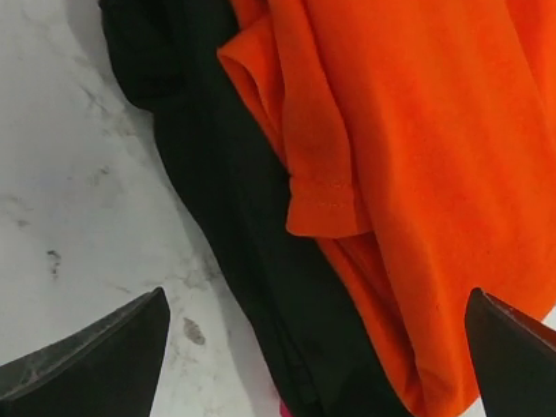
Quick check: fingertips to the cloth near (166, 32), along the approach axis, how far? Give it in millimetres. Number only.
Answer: 65
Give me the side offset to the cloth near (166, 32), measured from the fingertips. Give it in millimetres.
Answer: left 43
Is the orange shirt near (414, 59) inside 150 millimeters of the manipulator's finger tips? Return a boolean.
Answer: true
